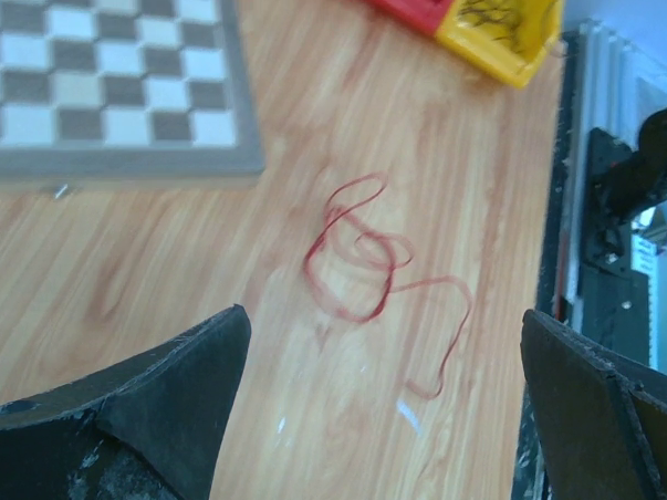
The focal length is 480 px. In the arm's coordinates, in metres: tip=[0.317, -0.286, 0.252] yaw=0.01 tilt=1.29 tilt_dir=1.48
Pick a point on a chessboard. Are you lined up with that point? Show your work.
Chessboard: at (76, 86)
Spot straight below the gripper: (271, 397)
Offset right in the image ≈ -0.170 m
Offset up in the image ≈ 0.211 m
Image right, in the arm's axes = (cos(yaw), sin(yaw)) = (cos(0.01), sin(0.01)) = (1.000, 0.010)
Image up, in the arm's axes = (-sin(yaw), cos(yaw)) = (-0.010, 1.000)
Move = offset right * image right + offset up * image up = -0.170 * (1.000, 0.010) + 0.211 * (-0.010, 1.000) = (-0.172, 0.209) m
New position = tip + move = (0.317, -0.286) + (-0.172, 0.209) = (0.145, -0.077) m
Length of the move = sqrt((-0.172)^2 + 0.209^2) = 0.271 m
Lined up (within 0.02 m)? 0.271 >= 0.02, so no
